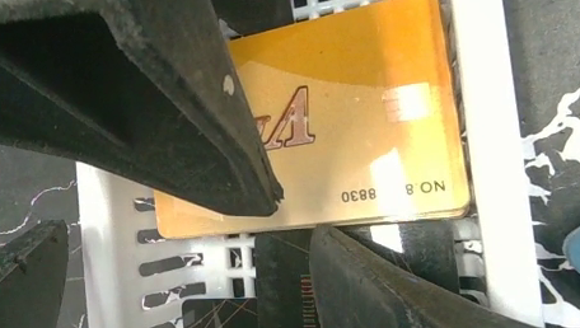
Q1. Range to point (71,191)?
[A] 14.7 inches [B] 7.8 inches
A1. B

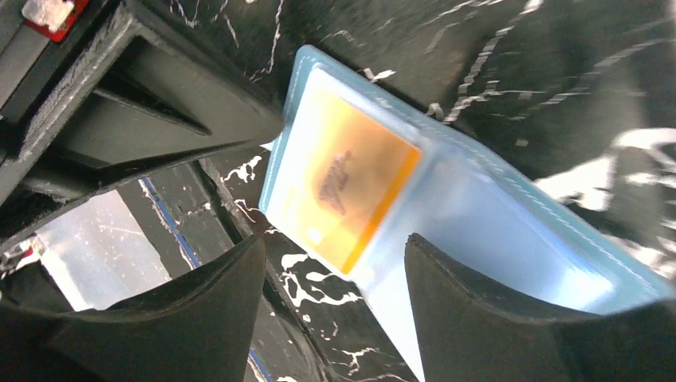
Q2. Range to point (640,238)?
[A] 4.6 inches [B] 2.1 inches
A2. A

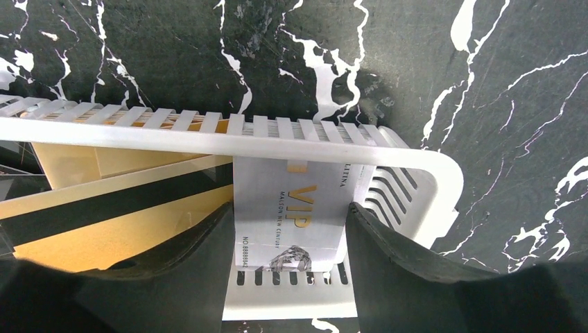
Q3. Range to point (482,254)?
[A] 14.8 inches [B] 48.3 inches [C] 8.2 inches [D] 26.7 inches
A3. C

